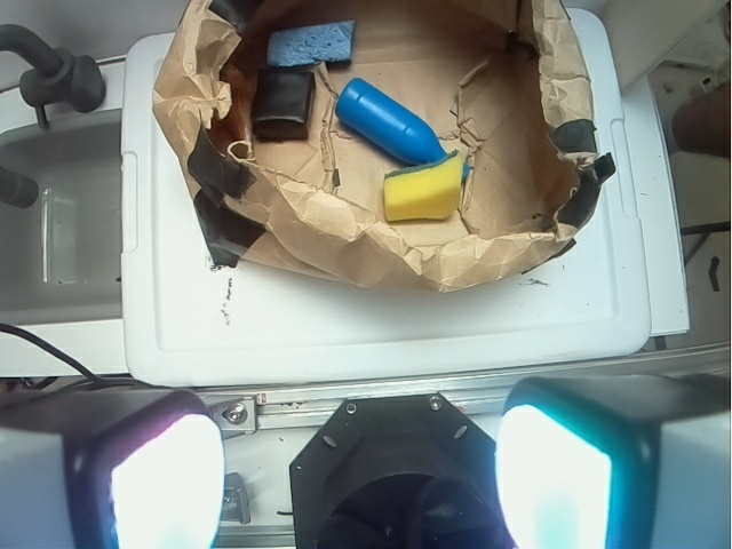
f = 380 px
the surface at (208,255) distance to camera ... 26.7cm
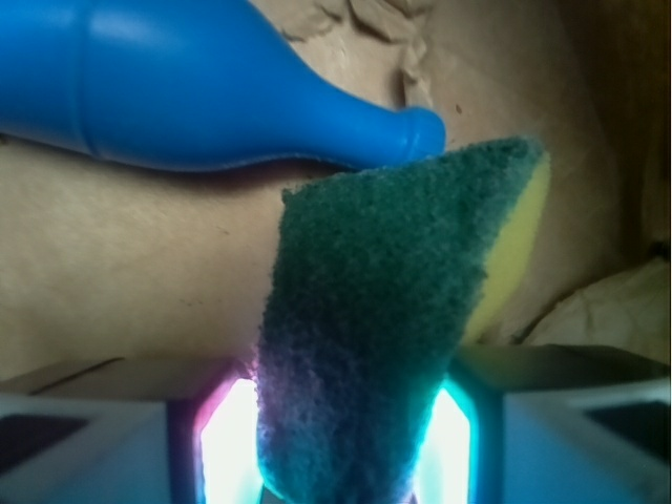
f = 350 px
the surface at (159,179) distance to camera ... 7.3cm
